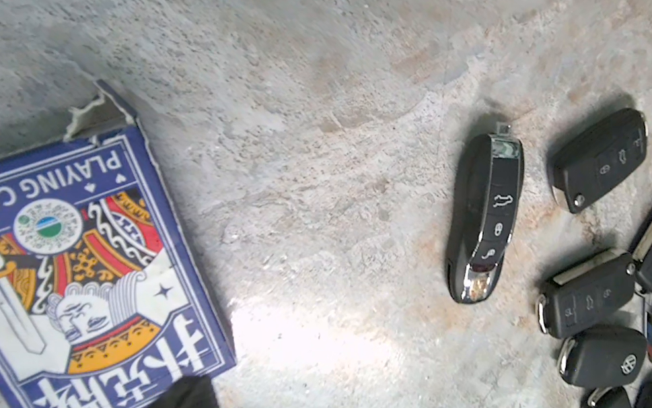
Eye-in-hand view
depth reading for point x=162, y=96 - 0.166 m
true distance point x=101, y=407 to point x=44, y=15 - 0.115 m
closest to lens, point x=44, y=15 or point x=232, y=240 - Point x=44, y=15
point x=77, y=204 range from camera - 0.152 m
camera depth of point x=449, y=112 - 0.194 m
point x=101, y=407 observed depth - 0.173 m
